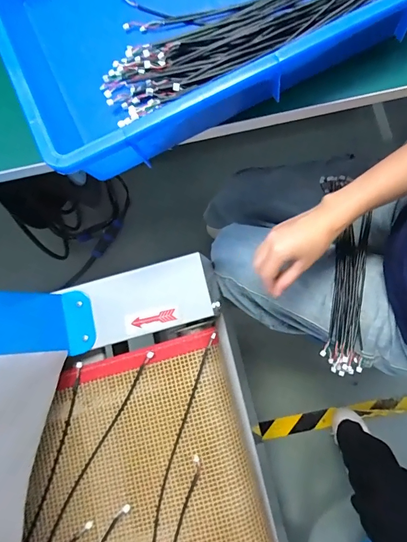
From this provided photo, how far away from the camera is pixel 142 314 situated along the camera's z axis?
1.597 feet

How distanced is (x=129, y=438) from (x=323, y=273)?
33.1cm

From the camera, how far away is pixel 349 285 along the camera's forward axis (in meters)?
0.496

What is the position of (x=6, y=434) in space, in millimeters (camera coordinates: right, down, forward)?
(-192, 159, 414)

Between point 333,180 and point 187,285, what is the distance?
278 mm

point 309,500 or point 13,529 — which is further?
point 309,500

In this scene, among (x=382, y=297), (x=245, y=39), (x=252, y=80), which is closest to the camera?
(x=252, y=80)

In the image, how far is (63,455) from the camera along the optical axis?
0.504 m

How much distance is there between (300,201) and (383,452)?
510 millimetres

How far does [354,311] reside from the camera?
485mm

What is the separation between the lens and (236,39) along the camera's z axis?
350 mm

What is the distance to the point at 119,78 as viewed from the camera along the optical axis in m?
0.380

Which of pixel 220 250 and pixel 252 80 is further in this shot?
pixel 220 250

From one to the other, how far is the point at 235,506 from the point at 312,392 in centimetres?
57.3

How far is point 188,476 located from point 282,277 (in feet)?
0.865

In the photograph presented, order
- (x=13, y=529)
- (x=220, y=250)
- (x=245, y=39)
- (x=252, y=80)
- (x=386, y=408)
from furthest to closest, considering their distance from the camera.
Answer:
(x=386, y=408), (x=220, y=250), (x=13, y=529), (x=245, y=39), (x=252, y=80)

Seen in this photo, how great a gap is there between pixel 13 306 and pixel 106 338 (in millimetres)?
117

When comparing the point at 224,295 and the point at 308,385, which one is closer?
the point at 224,295

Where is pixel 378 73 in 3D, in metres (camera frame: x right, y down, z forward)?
(0.196, -0.221, 0.352)

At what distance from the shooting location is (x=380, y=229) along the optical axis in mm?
508

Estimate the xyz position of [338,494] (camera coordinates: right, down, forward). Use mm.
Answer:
(344, 546, 929)

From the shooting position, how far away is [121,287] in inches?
19.48

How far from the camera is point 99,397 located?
0.498 metres
